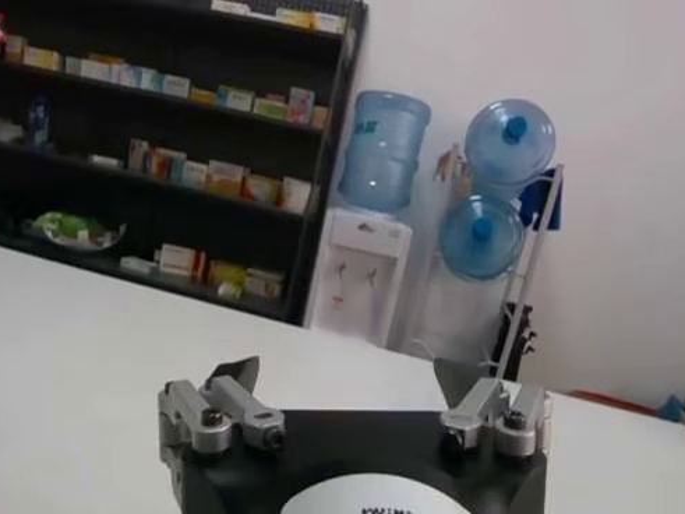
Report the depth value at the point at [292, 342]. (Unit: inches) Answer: Looks like 23.6 inches.
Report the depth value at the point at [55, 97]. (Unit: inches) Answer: Looks like 75.9 inches.
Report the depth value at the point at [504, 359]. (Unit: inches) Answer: Looks like 62.0 inches.
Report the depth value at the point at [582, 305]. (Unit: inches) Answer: Looks like 74.6 inches.
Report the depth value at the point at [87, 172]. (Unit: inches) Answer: Looks like 76.8 inches.
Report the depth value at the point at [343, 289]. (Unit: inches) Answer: Looks like 62.9 inches.
